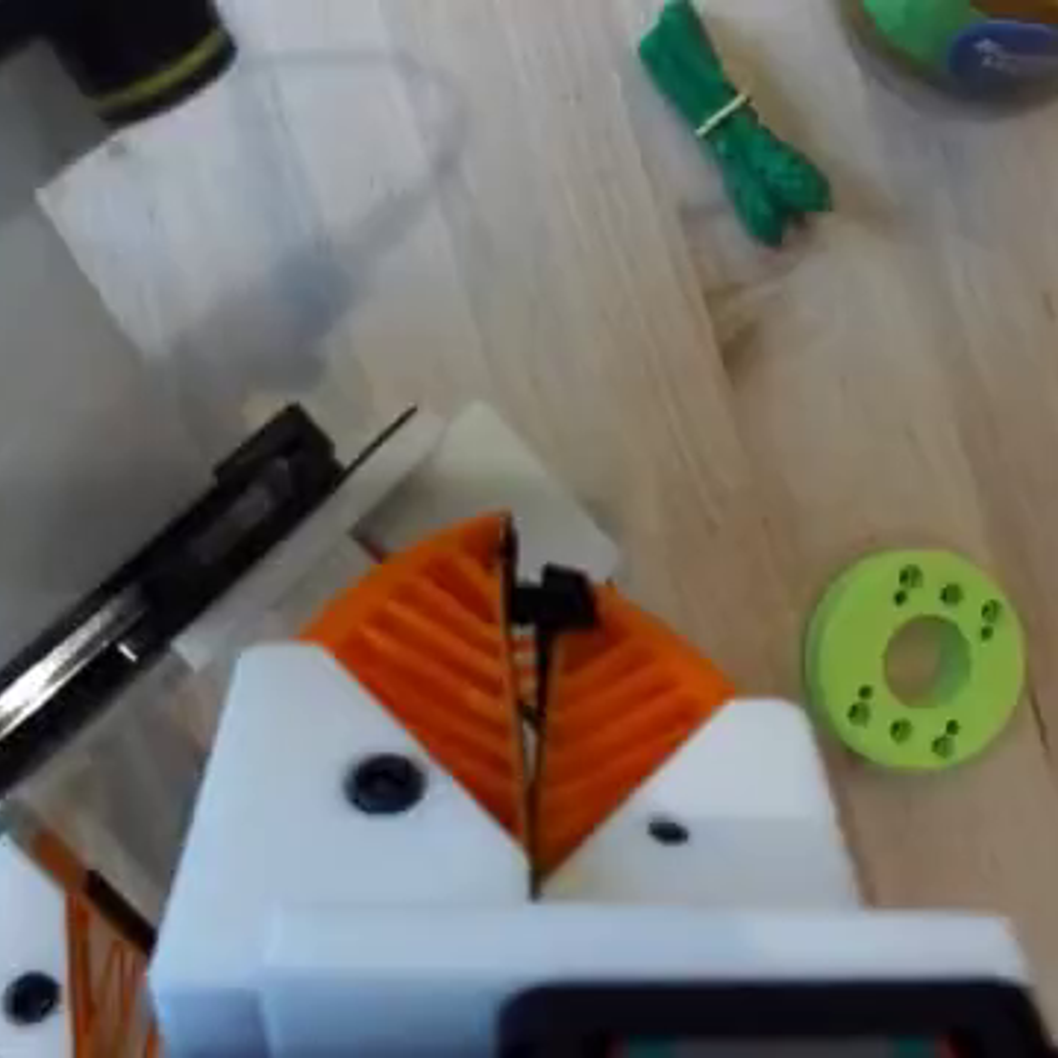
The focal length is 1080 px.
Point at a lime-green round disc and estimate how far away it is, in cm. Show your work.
Position in the image: (927, 733)
Edges: (803, 659), (1024, 659)
Apparent size = 1024 - 803 = 221 px
True size ≈ 9.1 cm
Depth = focal length × true size / apparent size = 1080 × 9.1 / 221 = 44.5 cm
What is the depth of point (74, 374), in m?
0.16
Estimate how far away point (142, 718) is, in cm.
39.5
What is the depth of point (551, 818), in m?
0.15
